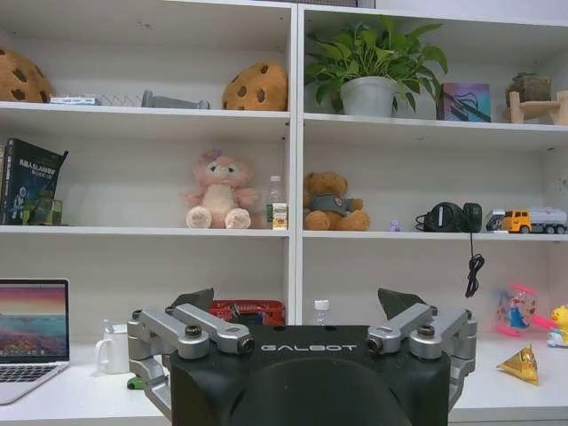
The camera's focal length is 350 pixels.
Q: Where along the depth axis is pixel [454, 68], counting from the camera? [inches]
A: Close to 52.1 inches.
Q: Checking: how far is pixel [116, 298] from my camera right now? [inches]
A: About 45.3 inches from the camera.
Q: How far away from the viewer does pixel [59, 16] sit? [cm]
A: Around 108.8 centimeters.
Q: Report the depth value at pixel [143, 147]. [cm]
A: Maybe 120.7 centimeters.
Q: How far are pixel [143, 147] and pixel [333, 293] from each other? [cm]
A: The distance is about 83.9 centimeters.
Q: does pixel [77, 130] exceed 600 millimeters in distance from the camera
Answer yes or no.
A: Yes.
